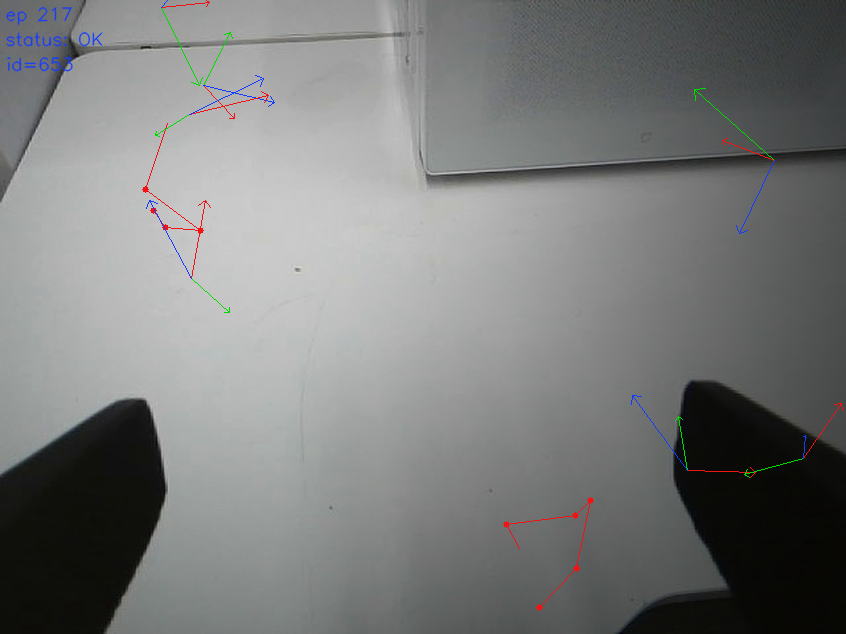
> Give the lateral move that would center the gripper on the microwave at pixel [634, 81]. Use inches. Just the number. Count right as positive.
+6.5
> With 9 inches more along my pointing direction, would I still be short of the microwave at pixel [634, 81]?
Yes.
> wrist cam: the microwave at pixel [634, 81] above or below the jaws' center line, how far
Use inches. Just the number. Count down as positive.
-1.7
